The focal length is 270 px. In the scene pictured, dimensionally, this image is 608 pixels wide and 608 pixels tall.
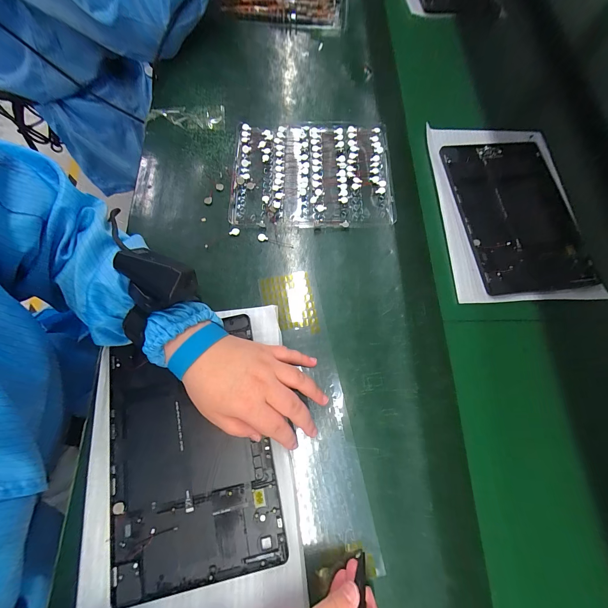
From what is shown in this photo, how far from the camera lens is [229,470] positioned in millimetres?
272

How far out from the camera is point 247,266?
34.4 cm

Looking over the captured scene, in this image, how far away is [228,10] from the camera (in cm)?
49.4

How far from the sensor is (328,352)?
314 mm

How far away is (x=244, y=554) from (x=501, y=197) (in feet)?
1.729

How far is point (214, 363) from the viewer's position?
24.6 cm

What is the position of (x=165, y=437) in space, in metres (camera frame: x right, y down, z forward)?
(-0.142, 0.138, 0.282)

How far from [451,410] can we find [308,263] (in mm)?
229

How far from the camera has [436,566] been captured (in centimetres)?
25.2

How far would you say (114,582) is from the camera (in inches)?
9.50

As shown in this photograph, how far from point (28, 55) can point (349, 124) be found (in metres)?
0.565

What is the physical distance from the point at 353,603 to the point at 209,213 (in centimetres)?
41.8

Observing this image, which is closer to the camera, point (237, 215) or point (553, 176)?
point (237, 215)

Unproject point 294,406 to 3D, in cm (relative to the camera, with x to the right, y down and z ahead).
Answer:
(-0.9, 9.7, 25.8)

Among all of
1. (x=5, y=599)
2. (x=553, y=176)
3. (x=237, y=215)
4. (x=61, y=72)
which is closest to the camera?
(x=5, y=599)

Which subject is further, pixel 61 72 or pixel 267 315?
pixel 61 72

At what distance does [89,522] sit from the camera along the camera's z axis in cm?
25.6

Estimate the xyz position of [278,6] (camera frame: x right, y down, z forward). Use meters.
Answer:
(-0.044, -0.523, 0.482)

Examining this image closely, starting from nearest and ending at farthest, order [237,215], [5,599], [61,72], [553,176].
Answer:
[5,599], [237,215], [553,176], [61,72]

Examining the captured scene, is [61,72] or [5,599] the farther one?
[61,72]

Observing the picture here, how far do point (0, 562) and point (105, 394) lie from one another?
0.131m

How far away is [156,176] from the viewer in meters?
0.387

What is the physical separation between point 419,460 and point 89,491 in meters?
0.325
